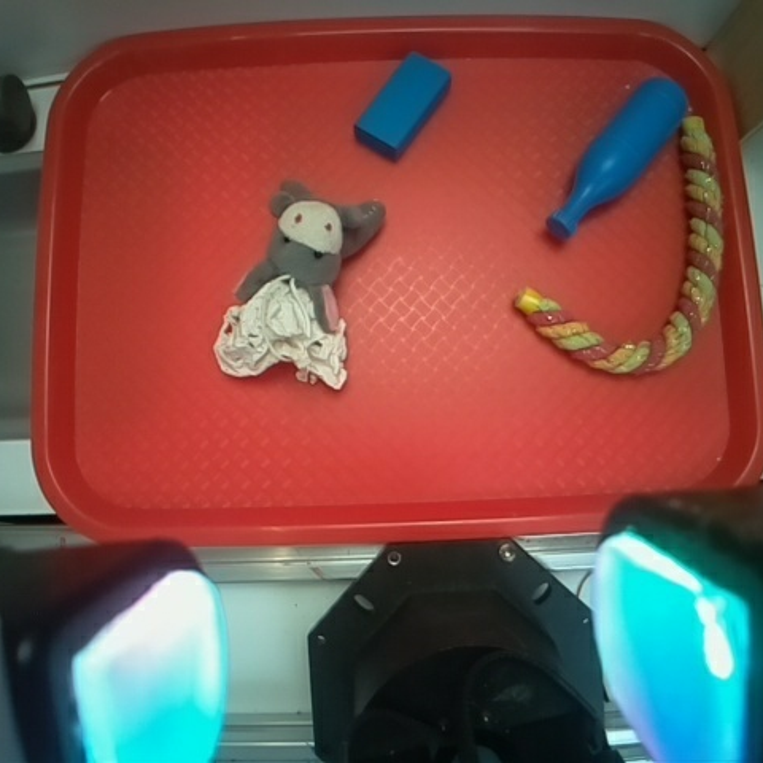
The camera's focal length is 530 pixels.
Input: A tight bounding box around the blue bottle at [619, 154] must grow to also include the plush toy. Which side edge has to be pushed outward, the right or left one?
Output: left
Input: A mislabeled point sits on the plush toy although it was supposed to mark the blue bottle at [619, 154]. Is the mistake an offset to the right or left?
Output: left
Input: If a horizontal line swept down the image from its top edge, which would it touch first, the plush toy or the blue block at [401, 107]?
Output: the blue block
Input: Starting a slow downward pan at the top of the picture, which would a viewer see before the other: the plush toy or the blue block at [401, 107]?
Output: the blue block
